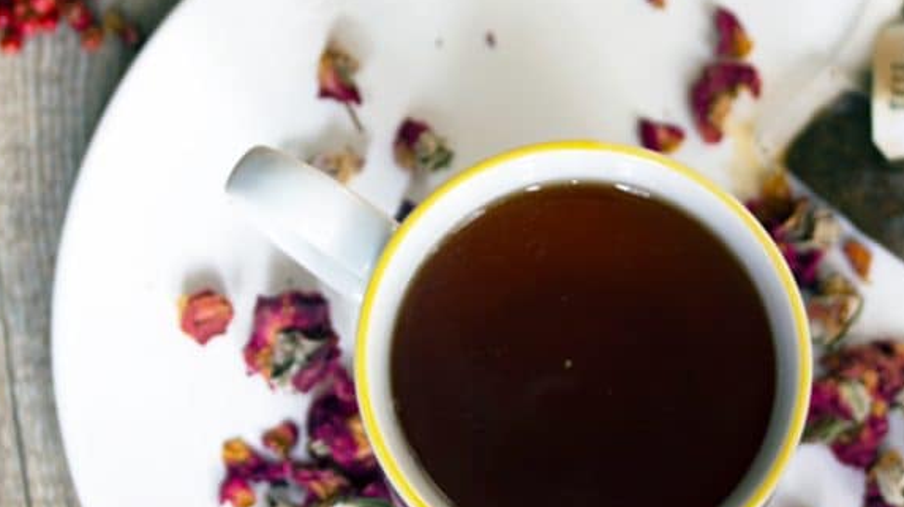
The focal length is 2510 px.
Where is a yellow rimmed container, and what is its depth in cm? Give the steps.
Location: (400, 253)
Endpoints: (241, 165), (779, 480)
Span in pixels = sqrt((779 - 241)**2 + (480 - 165)**2) = 623 px
Physical span ~ 11.5 cm
Depth = focal length * physical span / span in pixels = 2510 * 11.5 / 623 = 46.3 cm
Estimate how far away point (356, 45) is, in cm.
54.1
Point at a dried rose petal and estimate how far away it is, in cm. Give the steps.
Location: (293, 340)
Endpoints: (293, 291), (294, 390)
Span in pixels = sqrt((294 - 293)**2 + (390 - 291)**2) = 99 px
Physical span ~ 2.1 cm
Depth = focal length * physical span / span in pixels = 2510 * 2.1 / 99 = 53.2 cm
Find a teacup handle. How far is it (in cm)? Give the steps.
Location: (312, 217)
Endpoints: (239, 161), (373, 266)
Span in pixels = sqrt((373 - 239)**2 + (266 - 161)**2) = 170 px
Physical span ~ 3.1 cm
Depth = focal length * physical span / span in pixels = 2510 * 3.1 / 170 = 45.8 cm
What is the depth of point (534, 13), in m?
0.543
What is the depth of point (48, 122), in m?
0.559
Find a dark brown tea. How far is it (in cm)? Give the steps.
Location: (582, 370)
Endpoints: (400, 311), (764, 427)
Span in pixels = sqrt((764 - 400)**2 + (427 - 311)**2) = 382 px
Physical span ~ 7.1 cm
Depth = focal length * physical span / span in pixels = 2510 * 7.1 / 382 = 46.7 cm
